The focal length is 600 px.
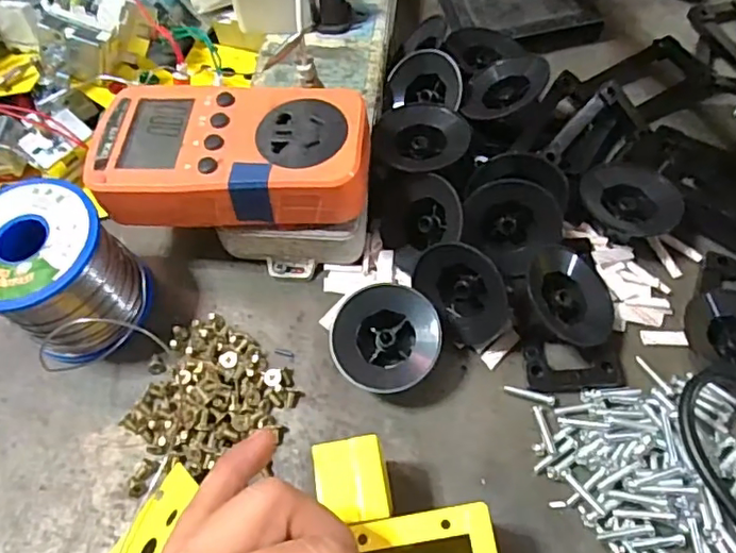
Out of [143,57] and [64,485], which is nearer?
[64,485]

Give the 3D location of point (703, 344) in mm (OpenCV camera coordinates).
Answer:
(145, 29, 260)

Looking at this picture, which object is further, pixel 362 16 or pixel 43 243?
pixel 362 16

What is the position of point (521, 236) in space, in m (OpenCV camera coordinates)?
(0.077, -0.020, 0.300)

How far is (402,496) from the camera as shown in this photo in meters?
0.26

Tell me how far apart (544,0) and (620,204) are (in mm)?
172

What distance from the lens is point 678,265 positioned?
30.2 centimetres

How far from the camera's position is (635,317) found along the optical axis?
0.948ft

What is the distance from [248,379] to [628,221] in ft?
0.67

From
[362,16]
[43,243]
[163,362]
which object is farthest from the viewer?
[362,16]

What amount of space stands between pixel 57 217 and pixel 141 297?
59 mm

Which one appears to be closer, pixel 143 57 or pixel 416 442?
pixel 416 442

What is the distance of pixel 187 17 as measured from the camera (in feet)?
1.27

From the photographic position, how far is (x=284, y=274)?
0.31 m

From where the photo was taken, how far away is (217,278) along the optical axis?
1.039ft

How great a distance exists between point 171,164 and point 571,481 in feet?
0.73

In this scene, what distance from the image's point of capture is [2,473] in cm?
27.2

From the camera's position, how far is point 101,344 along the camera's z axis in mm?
298

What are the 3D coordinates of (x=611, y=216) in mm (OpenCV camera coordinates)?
(124, -31, 306)

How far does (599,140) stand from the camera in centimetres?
33.7

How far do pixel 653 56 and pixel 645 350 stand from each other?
0.19 metres

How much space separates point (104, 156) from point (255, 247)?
8.1 centimetres

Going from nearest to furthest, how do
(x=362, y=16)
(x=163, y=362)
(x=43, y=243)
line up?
(x=43, y=243) → (x=163, y=362) → (x=362, y=16)
